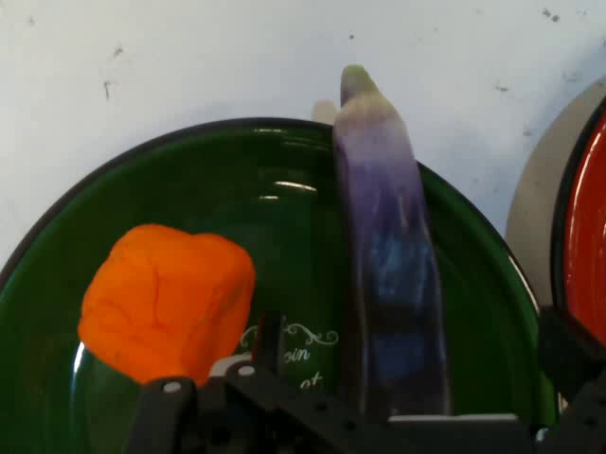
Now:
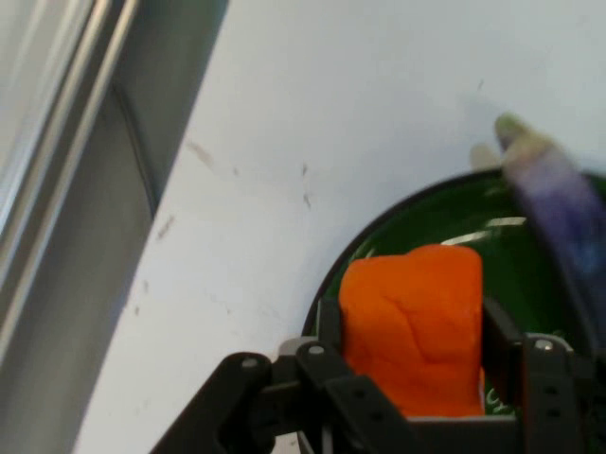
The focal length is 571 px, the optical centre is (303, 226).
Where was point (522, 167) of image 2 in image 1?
[352, 128]
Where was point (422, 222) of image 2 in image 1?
[229, 159]
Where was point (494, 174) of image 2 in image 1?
[327, 130]
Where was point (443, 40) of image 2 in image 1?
out of view
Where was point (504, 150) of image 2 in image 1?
[341, 105]
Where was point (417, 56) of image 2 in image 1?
out of view
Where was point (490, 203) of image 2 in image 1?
[312, 164]
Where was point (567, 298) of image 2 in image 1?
[350, 293]
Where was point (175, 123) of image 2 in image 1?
out of view
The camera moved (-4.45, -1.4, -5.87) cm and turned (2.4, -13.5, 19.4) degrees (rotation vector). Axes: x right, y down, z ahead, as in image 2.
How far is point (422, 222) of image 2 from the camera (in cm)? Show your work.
In image 1: (229, 159)
Lens distortion: small
Corrected for the turn = (229, 159) rotated by (-2.4, 13.5, -19.4) degrees = (348, 189)
Parallax in x = 348 - 422 = -74 px
Pixels from centre = 348 - 303 = 45 px
Depth = (focal length · move right - pixels from centre · move ahead) / parallax = (571 · (-4.45) - 45 · (-5.87)) / (-74) = (-2540.95 - (-264.15)) / (-74) = -2276.8 / (-74) = 30.8 cm
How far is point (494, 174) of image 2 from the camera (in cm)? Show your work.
In image 1: (327, 130)
Lens distortion: small
Corrected for the turn = (327, 130) rotated by (-2.4, 13.5, -19.4) degrees = (432, 126)
Parallax in x = 432 - 494 = -62 px
Pixels from centre = 432 - 303 = 129 px
Depth = (focal length · move right - pixels from centre · move ahead) / parallax = (571 · (-4.45) - 129 · (-5.87)) / (-62) = (-2540.95 - (-757.23)) / (-62) = -1783.72 / (-62) = 28.8 cm
